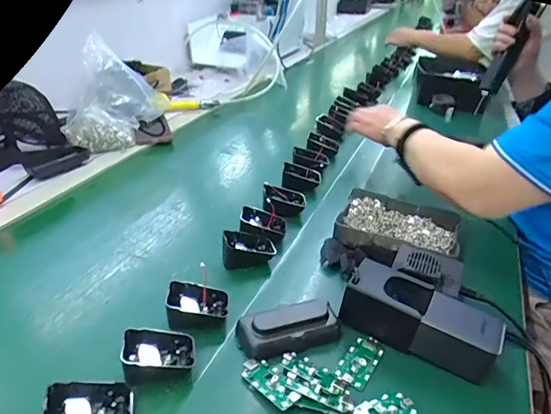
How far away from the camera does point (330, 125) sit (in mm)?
989

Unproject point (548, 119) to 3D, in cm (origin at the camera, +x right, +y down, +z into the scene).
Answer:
(35.6, -11.4, 56.3)

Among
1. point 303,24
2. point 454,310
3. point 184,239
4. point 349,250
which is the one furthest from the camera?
point 303,24

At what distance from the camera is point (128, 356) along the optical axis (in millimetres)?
398

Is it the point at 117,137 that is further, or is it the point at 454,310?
the point at 117,137

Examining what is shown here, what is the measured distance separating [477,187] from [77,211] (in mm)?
676

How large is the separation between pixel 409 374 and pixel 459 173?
300mm

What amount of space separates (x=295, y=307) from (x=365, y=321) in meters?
0.08

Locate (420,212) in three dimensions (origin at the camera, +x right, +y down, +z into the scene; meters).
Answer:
(0.217, 0.008, 0.649)

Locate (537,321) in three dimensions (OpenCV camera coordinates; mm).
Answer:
(398, 174, 658)

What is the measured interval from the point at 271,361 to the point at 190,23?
1.31m

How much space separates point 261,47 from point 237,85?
0.14m

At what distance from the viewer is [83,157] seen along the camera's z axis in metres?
0.82

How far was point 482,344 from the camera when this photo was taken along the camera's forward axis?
1.347 ft

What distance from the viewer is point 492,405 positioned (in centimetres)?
40.6

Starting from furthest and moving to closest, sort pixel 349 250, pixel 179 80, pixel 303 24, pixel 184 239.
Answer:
1. pixel 303 24
2. pixel 179 80
3. pixel 184 239
4. pixel 349 250

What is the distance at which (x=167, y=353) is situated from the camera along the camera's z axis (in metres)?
0.44

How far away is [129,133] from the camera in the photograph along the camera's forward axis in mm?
896

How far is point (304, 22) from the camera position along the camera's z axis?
1.87 metres

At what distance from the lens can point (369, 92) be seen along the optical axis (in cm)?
121.1

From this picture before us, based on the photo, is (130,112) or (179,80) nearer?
(130,112)

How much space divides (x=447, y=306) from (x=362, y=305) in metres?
0.09

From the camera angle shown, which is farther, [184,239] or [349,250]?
[184,239]
